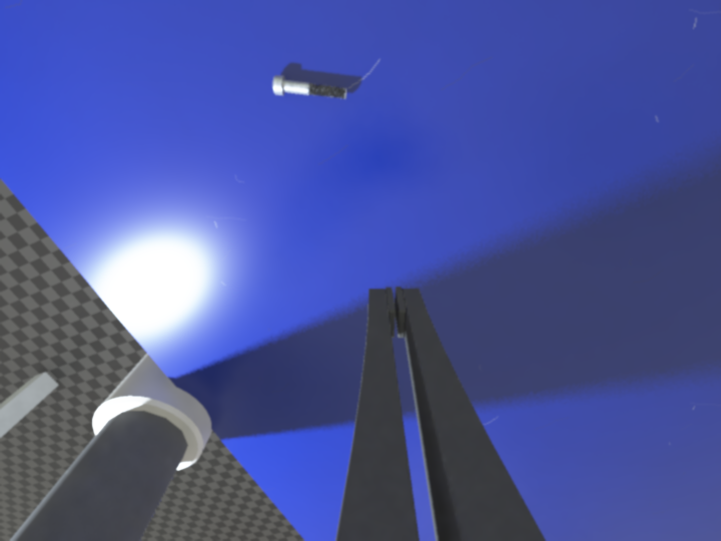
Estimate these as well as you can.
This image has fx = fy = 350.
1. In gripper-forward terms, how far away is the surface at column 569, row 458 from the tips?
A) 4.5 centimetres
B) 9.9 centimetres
B)
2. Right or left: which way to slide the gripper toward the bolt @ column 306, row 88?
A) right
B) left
B)
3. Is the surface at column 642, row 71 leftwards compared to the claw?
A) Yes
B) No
B)
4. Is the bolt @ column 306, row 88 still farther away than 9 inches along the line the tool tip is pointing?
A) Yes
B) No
B)
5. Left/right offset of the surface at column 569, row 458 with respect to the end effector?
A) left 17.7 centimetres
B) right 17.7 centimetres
B)
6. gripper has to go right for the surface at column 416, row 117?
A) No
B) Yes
B)
